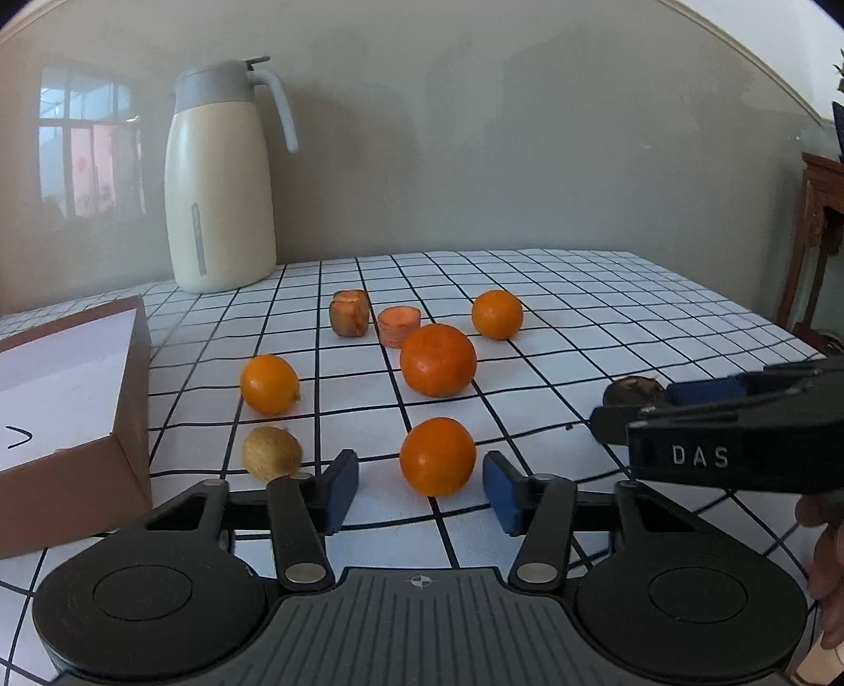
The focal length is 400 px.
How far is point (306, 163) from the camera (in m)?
0.46
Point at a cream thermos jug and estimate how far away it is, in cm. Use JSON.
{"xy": [218, 193], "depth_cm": 35.1}
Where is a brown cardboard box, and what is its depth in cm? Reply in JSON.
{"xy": [92, 487], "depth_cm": 11.4}
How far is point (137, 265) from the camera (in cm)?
45.5
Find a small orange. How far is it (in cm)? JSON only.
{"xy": [438, 453], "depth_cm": 14.9}
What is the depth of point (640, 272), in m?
0.50
